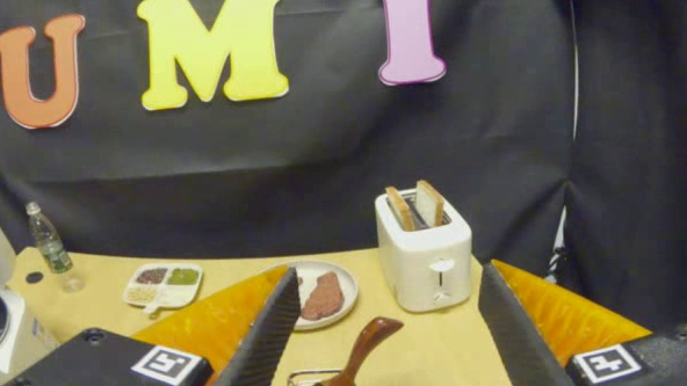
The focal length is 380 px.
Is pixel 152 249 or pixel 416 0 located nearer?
pixel 416 0

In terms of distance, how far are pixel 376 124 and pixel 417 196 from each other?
28.2 centimetres

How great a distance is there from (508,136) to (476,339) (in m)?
0.637

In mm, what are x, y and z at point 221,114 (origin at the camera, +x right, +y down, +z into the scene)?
(-293, -200, 837)

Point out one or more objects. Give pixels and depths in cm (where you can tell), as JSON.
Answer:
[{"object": "brown wooden spoon", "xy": [353, 369], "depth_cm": 36.7}, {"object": "bottle", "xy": [49, 242]}, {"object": "divided dish", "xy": [164, 285], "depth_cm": 68.8}, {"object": "white toaster", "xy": [426, 249], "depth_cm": 53.3}]

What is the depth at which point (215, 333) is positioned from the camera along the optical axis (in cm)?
10.3

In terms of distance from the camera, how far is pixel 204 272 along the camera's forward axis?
75.8 centimetres

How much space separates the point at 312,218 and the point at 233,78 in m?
0.434

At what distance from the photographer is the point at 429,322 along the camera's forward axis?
1.843ft

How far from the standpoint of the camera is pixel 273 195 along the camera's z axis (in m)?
0.912

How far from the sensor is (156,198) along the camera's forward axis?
87.0 centimetres

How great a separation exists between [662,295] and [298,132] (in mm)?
999

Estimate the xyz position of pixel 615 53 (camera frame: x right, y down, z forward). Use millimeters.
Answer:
(668, -357, 677)

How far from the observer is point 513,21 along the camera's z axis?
2.637 feet

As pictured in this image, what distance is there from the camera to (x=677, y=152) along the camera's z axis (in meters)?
0.552

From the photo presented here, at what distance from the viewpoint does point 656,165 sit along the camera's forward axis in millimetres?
622

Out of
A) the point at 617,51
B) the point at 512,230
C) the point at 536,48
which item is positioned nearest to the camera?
the point at 617,51

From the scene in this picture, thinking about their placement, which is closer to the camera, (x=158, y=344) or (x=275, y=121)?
(x=158, y=344)
